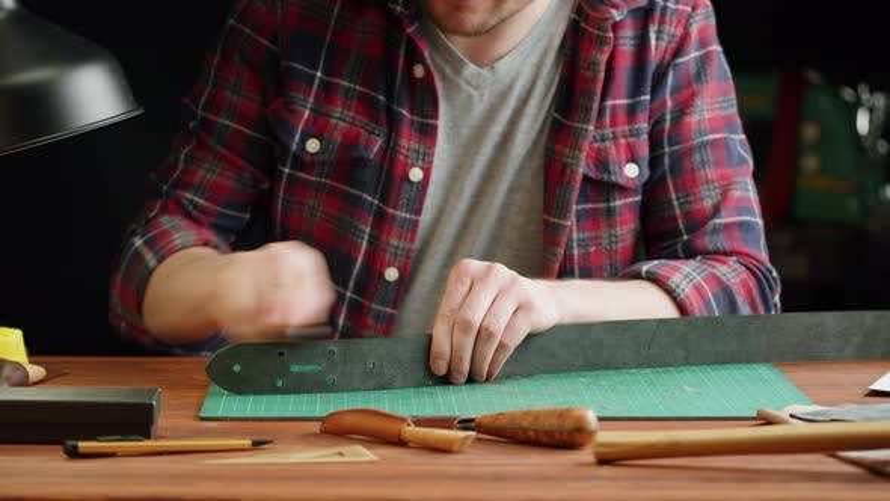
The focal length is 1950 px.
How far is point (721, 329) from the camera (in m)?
1.649
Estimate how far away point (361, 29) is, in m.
1.922
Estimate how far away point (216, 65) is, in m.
1.928
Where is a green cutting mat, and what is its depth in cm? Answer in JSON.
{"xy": [543, 391], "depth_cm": 155.2}
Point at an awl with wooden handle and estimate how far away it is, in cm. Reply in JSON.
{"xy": [528, 426], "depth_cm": 136.8}
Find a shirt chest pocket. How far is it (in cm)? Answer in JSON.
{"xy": [326, 150], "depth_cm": 190.0}
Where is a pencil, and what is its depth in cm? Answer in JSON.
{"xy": [157, 445], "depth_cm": 134.9}
